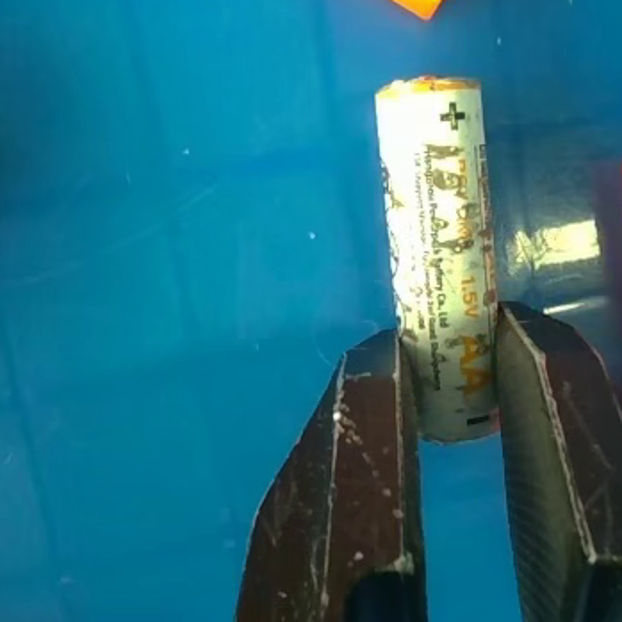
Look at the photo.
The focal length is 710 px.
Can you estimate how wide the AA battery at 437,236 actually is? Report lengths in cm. 1.4 cm
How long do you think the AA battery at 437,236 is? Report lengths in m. 0.051 m
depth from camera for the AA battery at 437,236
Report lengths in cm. 9.4 cm
